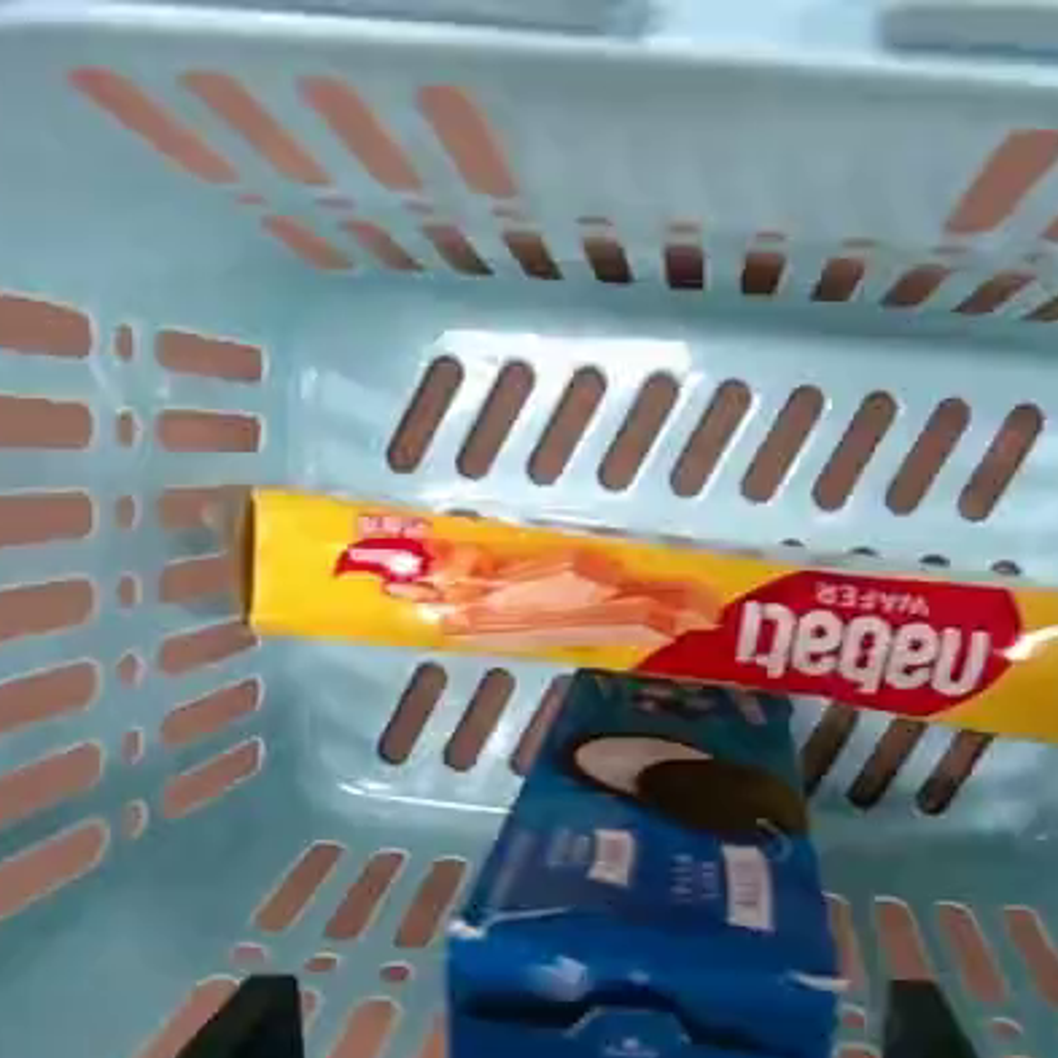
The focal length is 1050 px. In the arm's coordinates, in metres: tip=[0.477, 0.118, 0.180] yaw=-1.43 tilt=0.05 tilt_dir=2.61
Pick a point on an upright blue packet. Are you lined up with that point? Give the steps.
Upright blue packet: pixel (636, 1010)
Spot straight below the gripper: (600, 985)
Offset right in the image: about 0.005 m
Offset up in the image: about -0.005 m
Image right, in the arm's axes = (cos(yaw), sin(yaw)) = (cos(-1.43), sin(-1.43)) = (0.140, -0.990)
Image up, in the arm's axes = (-sin(yaw), cos(yaw)) = (0.990, 0.140)
Move = offset right * image right + offset up * image up = 0.005 * (0.140, -0.990) + (-0.005) * (0.990, 0.140) = (-0.004, -0.006) m
Target = tip + move = (0.477, 0.118) + (-0.004, -0.006) = (0.473, 0.112) m
Length of the move = sqrt((-0.004)^2 + (-0.006)^2) = 0.007 m
Lined up (within 0.02 m)? 0.007 < 0.02, so yes
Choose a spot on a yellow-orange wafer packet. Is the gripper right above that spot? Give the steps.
Yellow-orange wafer packet: pixel (677, 607)
Spot straight below the gripper: (600, 985)
Offset right in the image: about 0.010 m
Offset up in the image: about 0.050 m
Image right, in the arm's axes = (cos(yaw), sin(yaw)) = (cos(-1.43), sin(-1.43)) = (0.140, -0.990)
Image up, in the arm's axes = (-sin(yaw), cos(yaw)) = (0.990, 0.140)
Move = offset right * image right + offset up * image up = 0.010 * (0.140, -0.990) + 0.050 * (0.990, 0.140) = (0.051, -0.003) m
Target = tip + move = (0.477, 0.118) + (0.051, -0.003) = (0.528, 0.115) m
Length of the move = sqrt(0.051^2 + (-0.003)^2) = 0.051 m
Lined up (within 0.02 m)? 0.051 >= 0.02, so no
